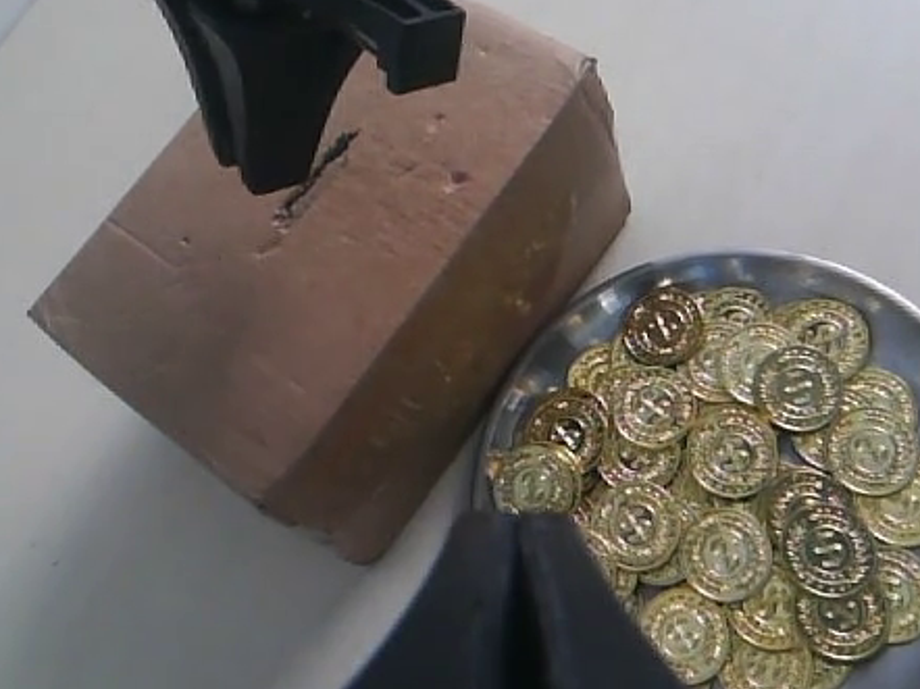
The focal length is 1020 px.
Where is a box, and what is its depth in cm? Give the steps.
Location: (321, 348)
Edge pixels: (189, 453), (521, 28)
Size in pixels = √((521 − 189)² + (453 − 28)²) = 539 px
Physical size ≈ 19.3 cm
Depth = focal length × physical size / size in pixels = 1020 × 19.3 / 539 = 36.5 cm
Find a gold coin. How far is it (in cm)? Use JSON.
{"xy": [681, 625], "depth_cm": 38.1}
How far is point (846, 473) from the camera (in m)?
0.388
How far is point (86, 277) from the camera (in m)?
0.389
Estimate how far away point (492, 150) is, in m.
0.365
